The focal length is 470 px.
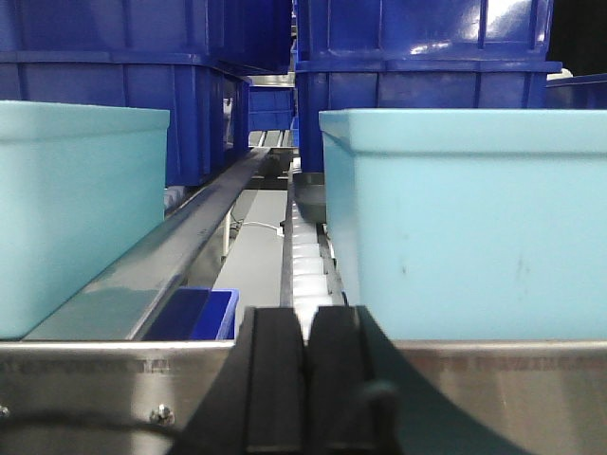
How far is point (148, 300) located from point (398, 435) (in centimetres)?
22.1

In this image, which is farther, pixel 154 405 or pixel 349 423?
pixel 154 405

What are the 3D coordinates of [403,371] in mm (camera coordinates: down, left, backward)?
(30, -19, -88)

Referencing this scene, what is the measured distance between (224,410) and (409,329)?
17.3 centimetres

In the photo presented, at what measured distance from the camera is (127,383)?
213 millimetres

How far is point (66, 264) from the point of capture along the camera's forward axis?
27.0cm

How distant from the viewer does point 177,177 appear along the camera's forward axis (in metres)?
0.62

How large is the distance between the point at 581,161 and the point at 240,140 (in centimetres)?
80.0

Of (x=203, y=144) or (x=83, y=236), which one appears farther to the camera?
(x=203, y=144)

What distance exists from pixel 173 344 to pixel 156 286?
0.232ft

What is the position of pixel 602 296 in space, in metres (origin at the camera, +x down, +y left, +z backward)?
(0.040, -0.143, -0.226)

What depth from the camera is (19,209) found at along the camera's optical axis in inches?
9.35

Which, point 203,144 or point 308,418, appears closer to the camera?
point 308,418

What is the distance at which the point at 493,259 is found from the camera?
0.23 meters

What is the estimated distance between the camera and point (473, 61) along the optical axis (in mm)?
609

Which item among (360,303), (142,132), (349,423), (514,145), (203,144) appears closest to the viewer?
(349,423)

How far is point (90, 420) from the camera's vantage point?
20.7 cm

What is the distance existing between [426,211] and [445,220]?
10 millimetres

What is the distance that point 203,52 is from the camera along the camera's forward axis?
593 mm

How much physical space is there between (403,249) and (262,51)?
0.68m

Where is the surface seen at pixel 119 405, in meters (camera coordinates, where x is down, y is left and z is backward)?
(0.087, 0.082, -0.213)

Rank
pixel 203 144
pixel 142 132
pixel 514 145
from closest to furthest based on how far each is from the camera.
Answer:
pixel 514 145, pixel 142 132, pixel 203 144

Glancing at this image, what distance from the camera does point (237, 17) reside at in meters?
0.70
